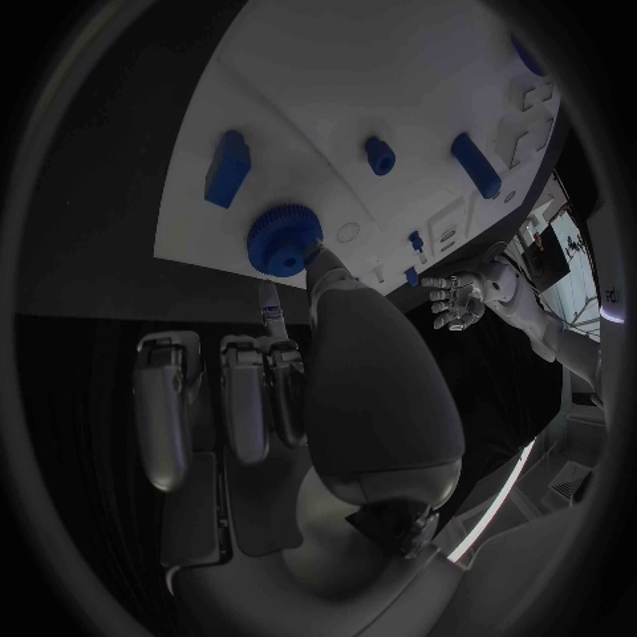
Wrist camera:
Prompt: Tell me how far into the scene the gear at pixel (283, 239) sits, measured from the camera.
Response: Approximately 117 mm.

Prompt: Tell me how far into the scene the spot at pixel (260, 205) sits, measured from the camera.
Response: Approximately 108 mm.

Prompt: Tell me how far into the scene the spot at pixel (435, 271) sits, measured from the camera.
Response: Approximately 356 mm.

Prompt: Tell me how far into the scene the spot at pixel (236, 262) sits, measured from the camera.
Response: Approximately 146 mm.

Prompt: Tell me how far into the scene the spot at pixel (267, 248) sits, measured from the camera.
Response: Approximately 122 mm.

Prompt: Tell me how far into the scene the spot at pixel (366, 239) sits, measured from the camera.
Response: Approximately 181 mm.

